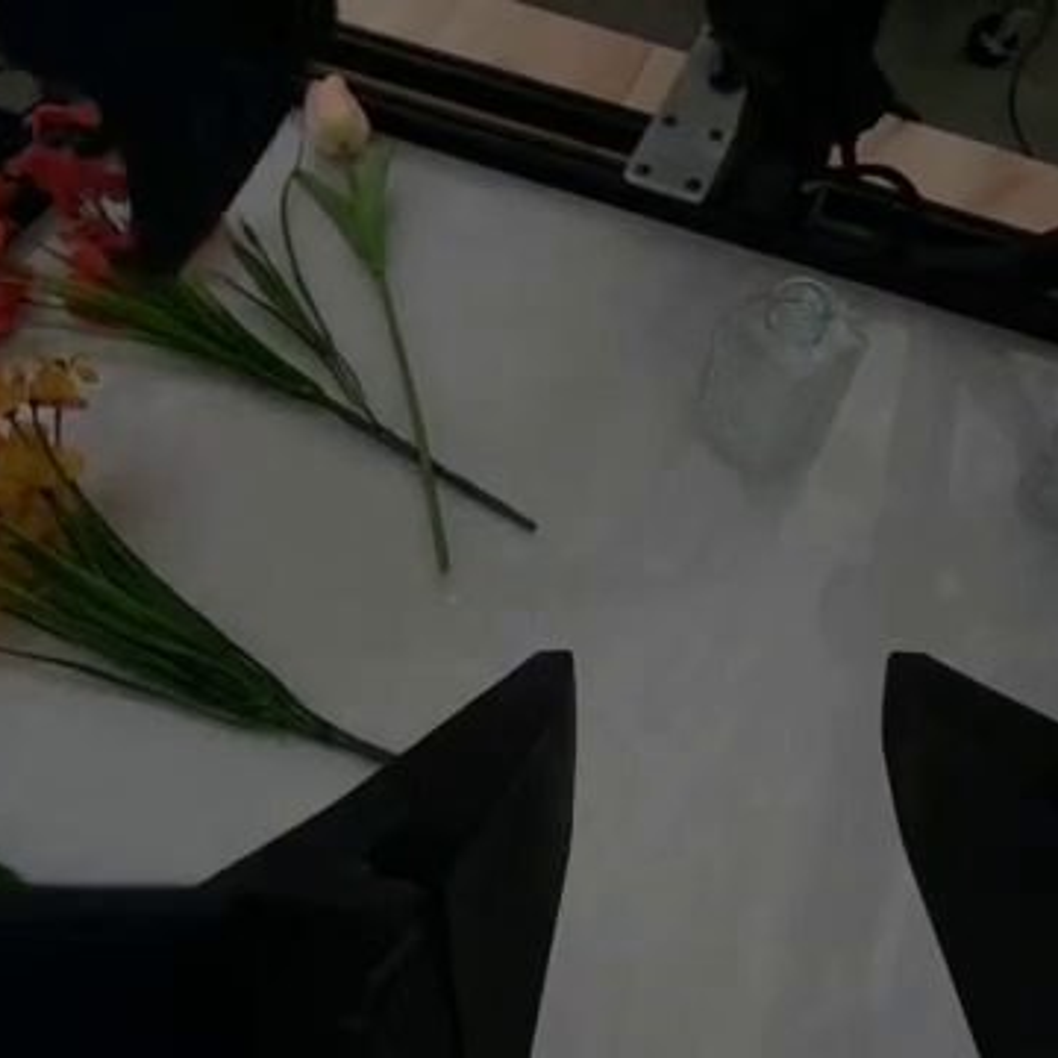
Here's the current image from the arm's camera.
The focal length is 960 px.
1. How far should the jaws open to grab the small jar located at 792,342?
~6.5cm
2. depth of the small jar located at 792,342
~42.7cm
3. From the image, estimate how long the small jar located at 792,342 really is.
~9.8cm
